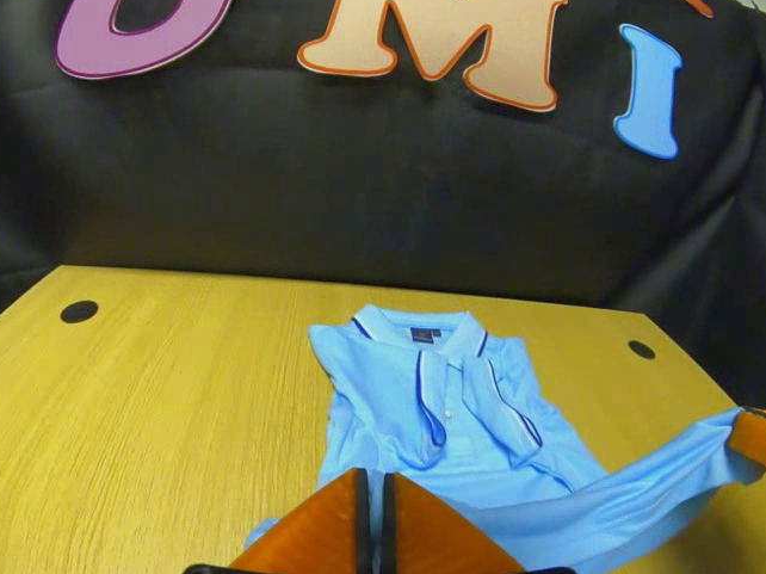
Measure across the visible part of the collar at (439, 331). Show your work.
Real size ≈ 15.2 cm
Edges: (363, 307), (484, 346)
Size in the image = √((484 − 363)² + (346 − 307)²) = 127 px
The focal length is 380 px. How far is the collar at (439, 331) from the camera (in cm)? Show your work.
Depth = focal length × real size ÷ size in the image = 380 × 15.2 ÷ 127 = 45.5 cm
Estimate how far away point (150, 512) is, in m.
0.202
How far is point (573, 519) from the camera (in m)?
0.179
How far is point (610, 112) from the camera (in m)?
0.406
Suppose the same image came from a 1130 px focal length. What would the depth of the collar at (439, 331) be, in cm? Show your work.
Depth = focal length × real size ÷ size in the image = 1130 × 15.2 ÷ 127 = 135.2 cm
